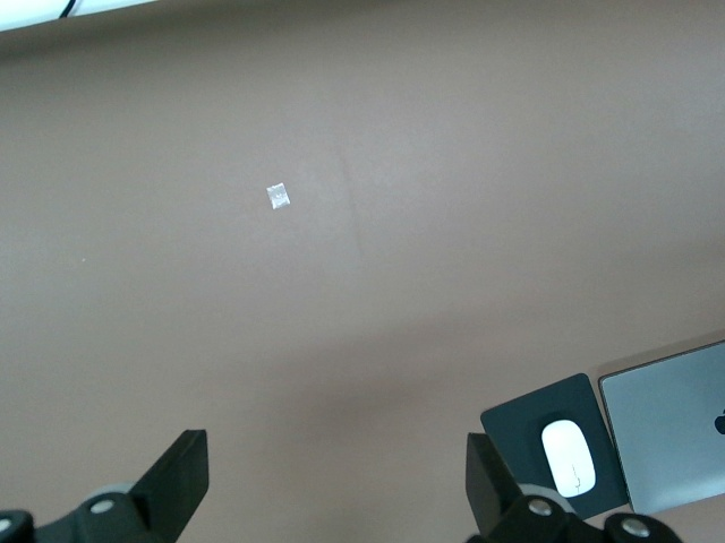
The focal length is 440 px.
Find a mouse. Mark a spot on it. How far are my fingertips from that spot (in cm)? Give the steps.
Where the fingertips would meet: pixel (338, 442), depth ≈ 16.4 cm
Mouse: pixel (570, 454), depth ≈ 60.4 cm
Ahead = object depth − fingertip depth = 60.4 − 16.4 = 44.0 cm
Right of the fingertips ≈ 29.3 cm
Down from the fingertips ≈ 18.4 cm
Straight-line distance = √(ahead² + right² + down²) = √(44.0² + 29.3² + 18.4²) = 56.0 cm
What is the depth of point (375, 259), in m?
0.60
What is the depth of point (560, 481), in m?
0.61
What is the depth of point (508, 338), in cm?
60.6
